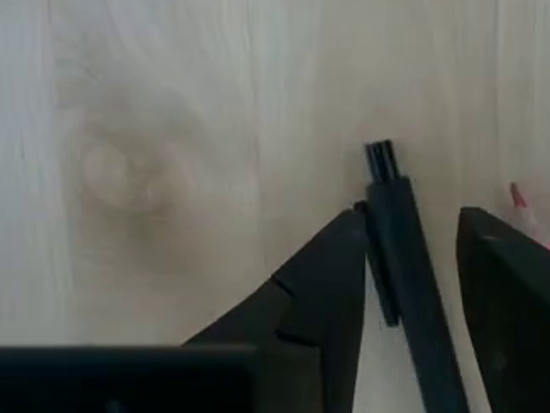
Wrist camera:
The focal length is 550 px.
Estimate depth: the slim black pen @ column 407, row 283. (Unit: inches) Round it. ~5 inches
